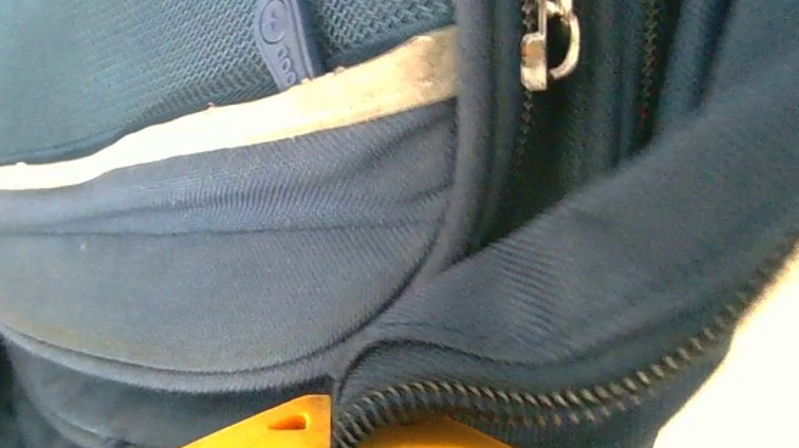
Looking through the gripper camera, what's the vertical distance between the gripper's aim line and the bag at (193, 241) in centimetres? Leave out the unit. Use signs: + is up.
1.1
The zipper at (512, 409), relative to the gripper: left side or right side?
right
What left-right shift would put the TCP in line with the bag in centimetres? Leave out the unit. Count right as positive.
-3.5
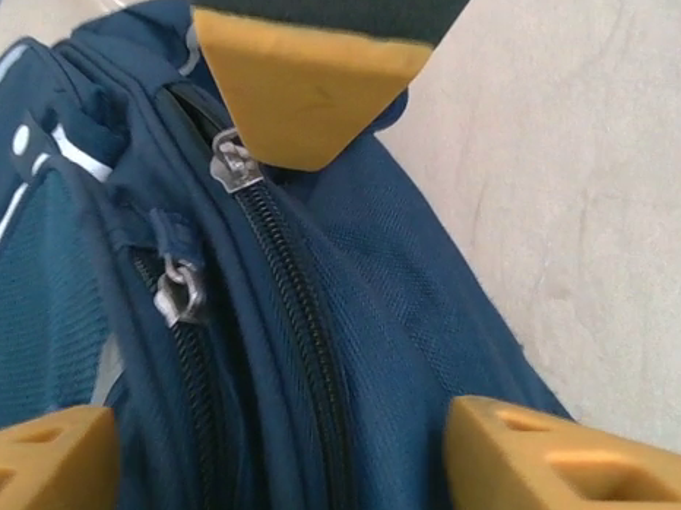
Looking through the gripper camera, what's the vertical distance between the gripper's aim line and the backpack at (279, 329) in centimetres? Leave out the unit. Use signs: + is up.
0.6
